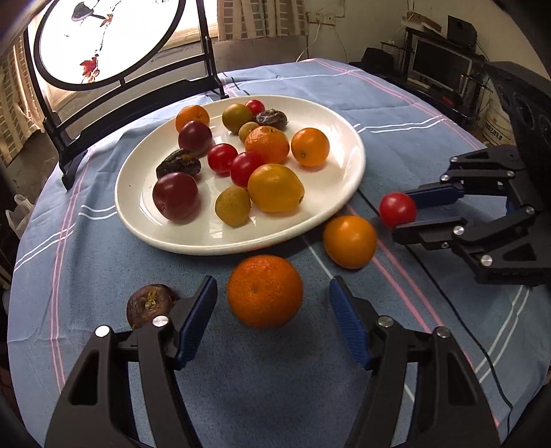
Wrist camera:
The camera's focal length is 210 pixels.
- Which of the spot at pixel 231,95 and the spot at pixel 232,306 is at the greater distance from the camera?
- The spot at pixel 231,95 lies farther out.
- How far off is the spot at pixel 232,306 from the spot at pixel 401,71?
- About 1734 millimetres.
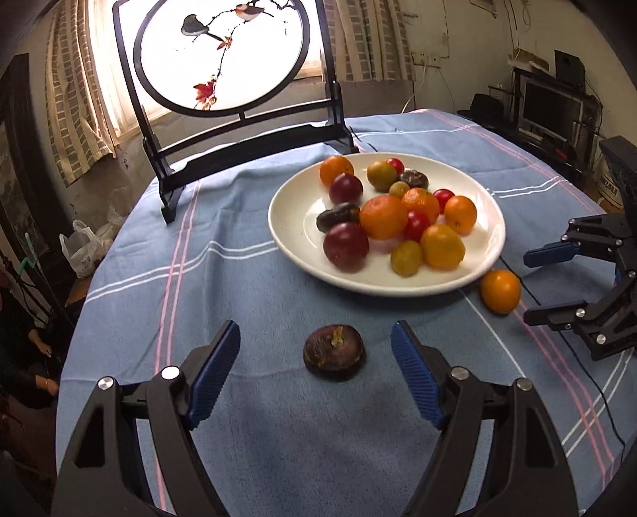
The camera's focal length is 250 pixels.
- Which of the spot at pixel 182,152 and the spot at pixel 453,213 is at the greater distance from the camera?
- The spot at pixel 182,152 lies farther out.
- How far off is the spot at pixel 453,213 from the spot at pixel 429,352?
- About 180 millimetres.
